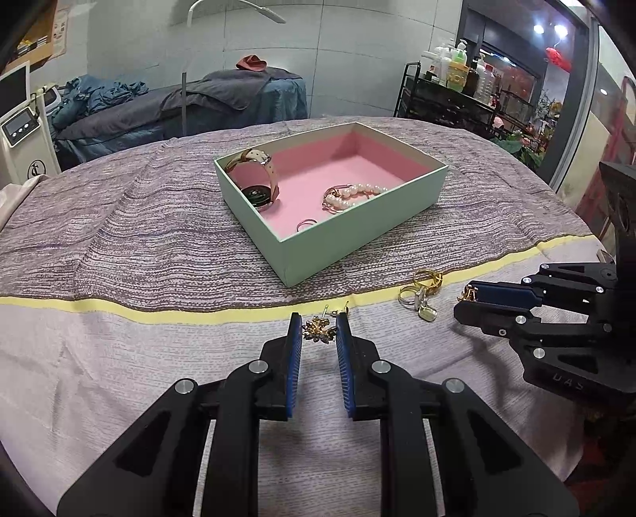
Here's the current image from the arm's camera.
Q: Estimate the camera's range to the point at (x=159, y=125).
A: 27.9 inches
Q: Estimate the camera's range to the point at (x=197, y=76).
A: 45.3 inches
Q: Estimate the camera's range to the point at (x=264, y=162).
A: 8.2 inches
